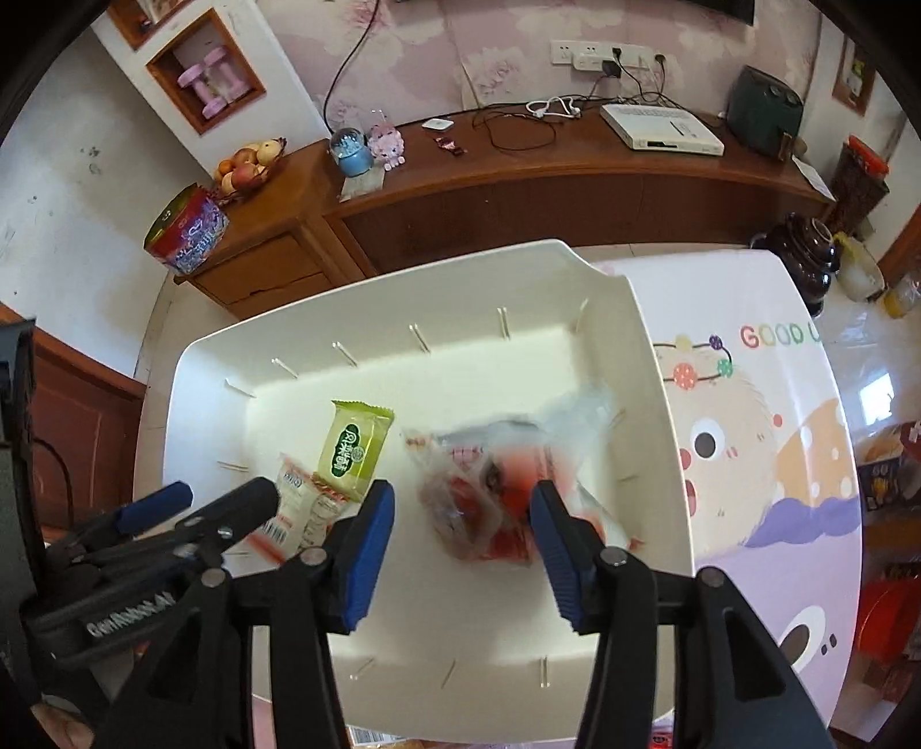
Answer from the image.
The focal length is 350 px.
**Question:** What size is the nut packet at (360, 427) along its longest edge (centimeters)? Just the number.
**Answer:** 6.5

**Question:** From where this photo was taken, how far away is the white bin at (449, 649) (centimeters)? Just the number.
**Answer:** 18.8

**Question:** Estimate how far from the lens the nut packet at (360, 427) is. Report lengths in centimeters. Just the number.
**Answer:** 23.5

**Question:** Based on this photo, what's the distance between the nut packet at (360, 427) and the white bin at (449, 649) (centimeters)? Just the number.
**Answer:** 16.4

